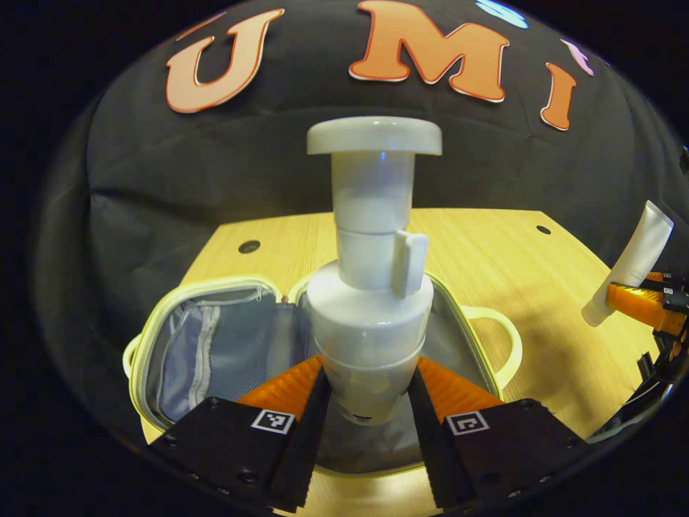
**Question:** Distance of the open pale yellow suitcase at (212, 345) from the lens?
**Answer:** The open pale yellow suitcase at (212, 345) sits about 27.2 centimetres away.

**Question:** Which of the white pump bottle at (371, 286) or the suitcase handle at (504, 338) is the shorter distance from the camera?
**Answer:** I'd say the white pump bottle.

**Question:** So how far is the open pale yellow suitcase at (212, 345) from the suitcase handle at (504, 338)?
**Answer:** ~44.6 centimetres

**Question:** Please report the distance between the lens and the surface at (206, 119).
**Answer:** It's about 38.0 centimetres away.

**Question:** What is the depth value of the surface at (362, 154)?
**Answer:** The camera is 6.1 centimetres from the surface at (362, 154).

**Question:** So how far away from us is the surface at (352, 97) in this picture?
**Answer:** 38.4 centimetres or so.

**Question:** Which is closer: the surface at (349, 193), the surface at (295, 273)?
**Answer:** The closer one is the surface at (349, 193).

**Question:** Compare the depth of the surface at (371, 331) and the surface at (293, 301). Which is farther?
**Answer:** Probably the surface at (293, 301).

